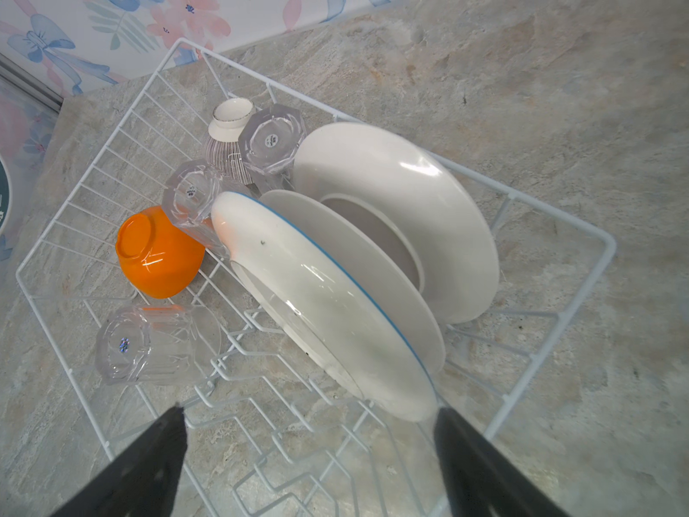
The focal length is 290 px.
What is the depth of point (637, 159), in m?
0.258
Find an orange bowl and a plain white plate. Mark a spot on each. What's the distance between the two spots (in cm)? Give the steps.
Orange bowl: at (158, 253), depth ≈ 33.2 cm
Plain white plate: at (362, 171), depth ≈ 17.6 cm
Gap across the image ≈ 21.0 cm
Depth gap = 33.2 - 17.6 = 15.6 cm
Total distance = sqrt(gap across the image^2 + depth gap^2) = sqrt(21.0^2 + 15.6^2) = 26.2 cm
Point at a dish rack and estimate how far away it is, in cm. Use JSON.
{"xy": [296, 449], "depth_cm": 29.5}
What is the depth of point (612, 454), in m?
0.218
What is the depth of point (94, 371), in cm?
41.6
